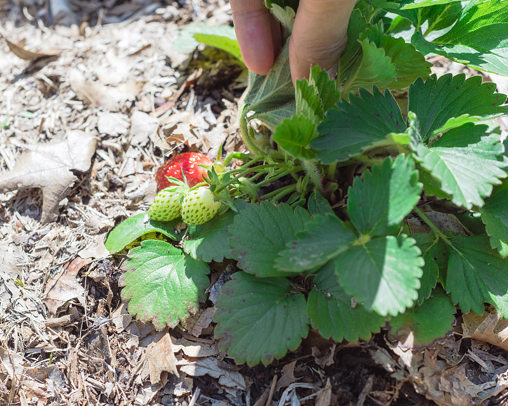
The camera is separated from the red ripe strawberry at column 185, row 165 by 25.7 centimetres.
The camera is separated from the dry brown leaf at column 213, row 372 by 23.0 centimetres.
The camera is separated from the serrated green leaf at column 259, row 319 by 21.3 centimetres.
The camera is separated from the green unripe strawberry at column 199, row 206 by 23.1 centimetres.
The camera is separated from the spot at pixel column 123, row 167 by 30.5 centimetres.
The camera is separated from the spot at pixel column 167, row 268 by 24.2 centimetres.
